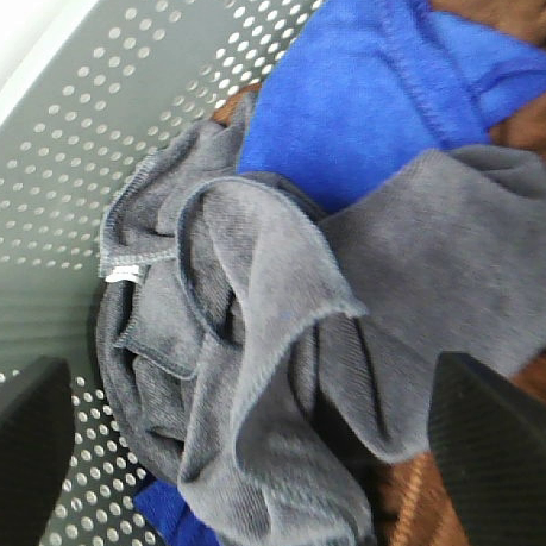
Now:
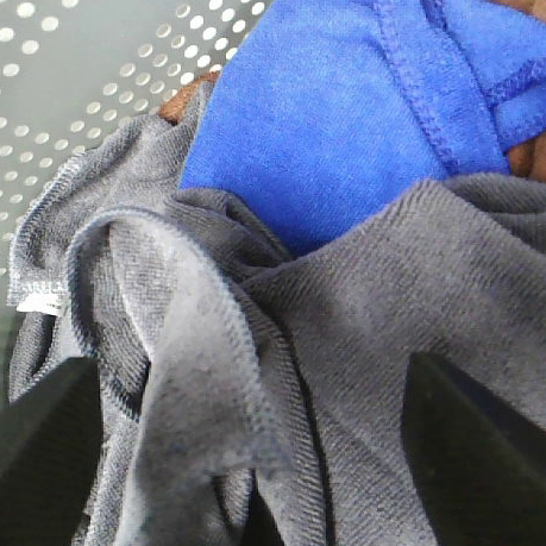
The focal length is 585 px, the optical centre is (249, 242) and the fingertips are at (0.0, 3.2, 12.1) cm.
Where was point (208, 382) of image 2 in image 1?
[301, 276]
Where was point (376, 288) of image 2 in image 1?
[401, 223]
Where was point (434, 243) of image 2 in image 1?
[440, 189]
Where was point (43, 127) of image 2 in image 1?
[129, 132]
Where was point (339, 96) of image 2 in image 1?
[359, 96]
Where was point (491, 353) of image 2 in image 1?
[485, 264]
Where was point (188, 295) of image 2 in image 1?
[274, 231]
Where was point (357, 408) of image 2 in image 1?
[392, 313]
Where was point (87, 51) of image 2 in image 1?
[166, 71]
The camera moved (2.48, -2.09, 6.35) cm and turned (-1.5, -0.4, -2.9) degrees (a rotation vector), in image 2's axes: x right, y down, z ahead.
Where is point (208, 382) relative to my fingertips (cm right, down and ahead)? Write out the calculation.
Same point in image 1: (301, 276)
Lens distortion: small
Corrected for the turn = (301, 276) rotated by (1.5, 0.4, 2.9) degrees = (304, 263)
Disparity in y = 263 − 382 = -119 px
Pixels from centre = 263 − 242 = 21 px
Depth = (focal length × move down − pixels from centre × move ahead) ÷ disparity = (585 × (-2.09) − 21 × 6.35) ÷ (-119) = (-1222.65 − 133.35) ÷ (-119) = -1356 ÷ (-119) = 11.4 cm
Right of the camera = (x − centre x) × depth ÷ focal length = (208 − 249) × 11.4 ÷ 585 = -0.8 cm
Down from the camera = (y − centre y) × depth ÷ focal length = (382 − 242) × 11.4 ÷ 585 = 2.7 cm
From the fingertips = (right, down, depth) − fingertips = (-0.8, 2.7, 11.4) − (0.0, 3.2, 12.1) = (-0.8, -0.5, -0.7) cm
Between the fingers? yes
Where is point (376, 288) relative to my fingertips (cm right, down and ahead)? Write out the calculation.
Same point in image 1: (401, 223)
Lens distortion: small
Corrected for the turn = (401, 223) rotated by (1.5, 0.4, 2.9) degrees = (407, 215)
Disparity in y = 215 − 288 = -73 px
Pixels from centre = 215 − 242 = -27 px
Depth = (focal length × move down − pixels from centre × move ahead) ÷ disparity = (585 × (-2.09) − (-27) × 6.35) ÷ (-73) = (-1222.65 − (-171.45)) ÷ (-73) = -1051.2 ÷ (-73) = 14.4 cm
Right of the camera = (x − centre x) × depth ÷ focal length = (376 − 249) × 14.4 ÷ 585 = 3.1 cm
Down from the camera = (y − centre y) × depth ÷ focal length = (288 − 242) × 14.4 ÷ 585 = 1.1 cm
From the fingertips = (right, down, depth) − fingertips = (3.1, 1.1, 14.4) − (0.0, 3.2, 12.1) = (3.1, -2.1, 2.3) cm
Between the fingers? no
